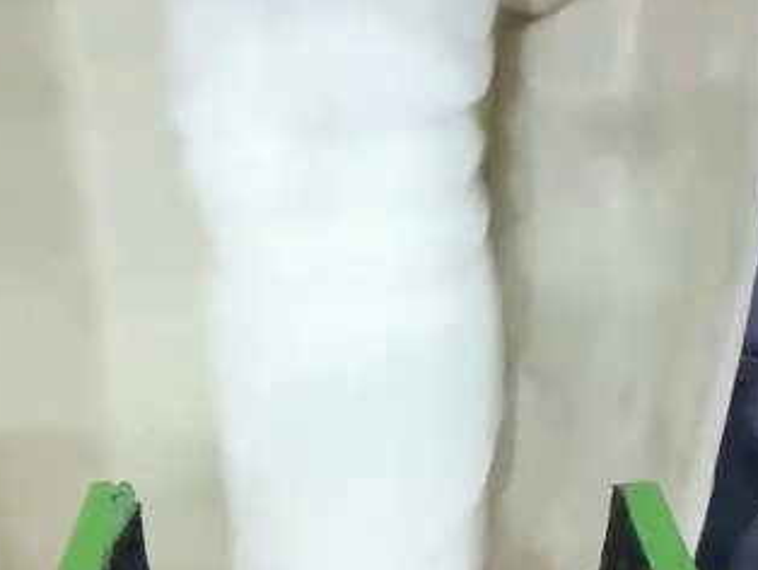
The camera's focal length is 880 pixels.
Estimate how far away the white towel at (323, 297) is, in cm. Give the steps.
Real span: about 7.3 cm
Edges: (207, 298), (495, 296)
Span in the image = sqrt((495 - 207)^2 + (298 - 296)^2) = 288 px
Distance = focal length * real span / span in the image = 880 * 7.3 / 288 = 22.3 cm
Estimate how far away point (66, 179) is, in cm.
25.8
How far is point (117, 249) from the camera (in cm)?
27.0
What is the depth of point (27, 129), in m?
0.25
